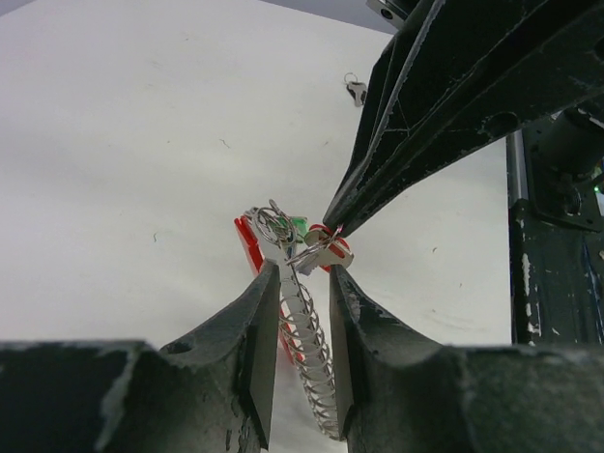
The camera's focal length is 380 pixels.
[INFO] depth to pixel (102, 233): 321 millimetres
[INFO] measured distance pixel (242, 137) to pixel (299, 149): 64 millimetres
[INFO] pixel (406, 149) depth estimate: 124 millimetres
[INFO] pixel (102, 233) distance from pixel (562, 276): 410 millimetres
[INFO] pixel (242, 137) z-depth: 416 millimetres
